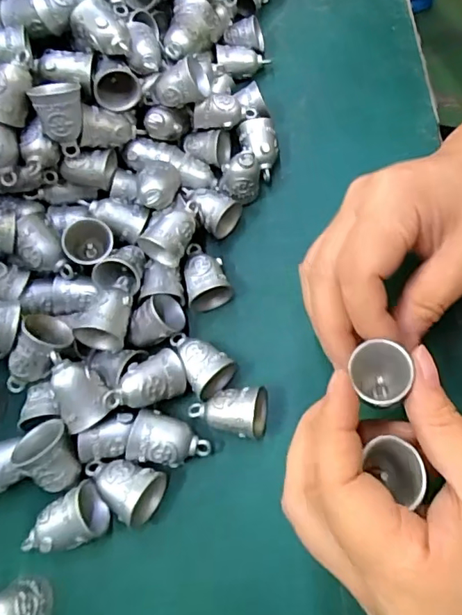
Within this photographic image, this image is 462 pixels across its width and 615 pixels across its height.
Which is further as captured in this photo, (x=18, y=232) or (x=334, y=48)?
(x=334, y=48)

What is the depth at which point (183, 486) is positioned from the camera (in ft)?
0.90

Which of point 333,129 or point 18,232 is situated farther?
point 333,129

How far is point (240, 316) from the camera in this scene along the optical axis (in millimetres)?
295

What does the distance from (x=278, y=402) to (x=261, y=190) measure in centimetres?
12.6

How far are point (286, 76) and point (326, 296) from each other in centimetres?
19.9

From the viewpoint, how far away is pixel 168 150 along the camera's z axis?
0.30m

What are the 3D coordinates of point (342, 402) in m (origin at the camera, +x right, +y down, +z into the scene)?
(0.042, 0.033, 0.191)

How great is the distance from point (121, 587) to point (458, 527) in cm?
16.6

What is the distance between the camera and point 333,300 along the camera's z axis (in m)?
0.21

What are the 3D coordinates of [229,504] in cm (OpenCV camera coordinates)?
(0.3, 9.1, 26.9)

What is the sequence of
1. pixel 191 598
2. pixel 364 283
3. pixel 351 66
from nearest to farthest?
pixel 364 283 → pixel 191 598 → pixel 351 66

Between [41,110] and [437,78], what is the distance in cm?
109.4

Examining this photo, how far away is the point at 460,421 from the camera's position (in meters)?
0.19

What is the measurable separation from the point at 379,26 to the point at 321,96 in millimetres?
78

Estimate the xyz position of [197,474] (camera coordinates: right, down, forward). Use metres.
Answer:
(-0.013, 0.078, 0.276)

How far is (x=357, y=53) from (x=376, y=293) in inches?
8.83

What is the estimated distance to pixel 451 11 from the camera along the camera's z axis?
1109 millimetres

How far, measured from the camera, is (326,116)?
32.1 cm

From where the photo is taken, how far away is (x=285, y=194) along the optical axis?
0.31m

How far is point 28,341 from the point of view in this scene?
0.26m

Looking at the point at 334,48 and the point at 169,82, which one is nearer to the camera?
the point at 169,82

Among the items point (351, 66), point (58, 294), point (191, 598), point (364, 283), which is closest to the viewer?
point (364, 283)
